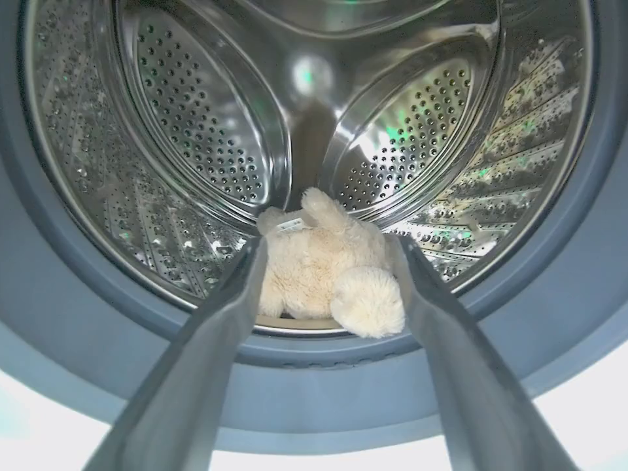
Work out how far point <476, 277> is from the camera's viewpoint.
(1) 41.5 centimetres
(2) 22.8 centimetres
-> (2)
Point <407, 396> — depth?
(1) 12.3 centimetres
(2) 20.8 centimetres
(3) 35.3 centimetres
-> (2)
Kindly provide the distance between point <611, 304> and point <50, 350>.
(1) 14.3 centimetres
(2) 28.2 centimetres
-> (2)
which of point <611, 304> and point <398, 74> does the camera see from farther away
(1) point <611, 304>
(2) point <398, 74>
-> (2)
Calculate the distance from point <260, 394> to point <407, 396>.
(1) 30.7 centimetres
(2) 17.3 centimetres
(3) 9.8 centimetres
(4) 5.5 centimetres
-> (3)
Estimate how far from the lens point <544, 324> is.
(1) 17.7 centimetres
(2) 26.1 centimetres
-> (1)
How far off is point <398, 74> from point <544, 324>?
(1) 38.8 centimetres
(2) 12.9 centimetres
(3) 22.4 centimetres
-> (1)
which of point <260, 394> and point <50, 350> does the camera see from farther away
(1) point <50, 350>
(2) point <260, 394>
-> (2)
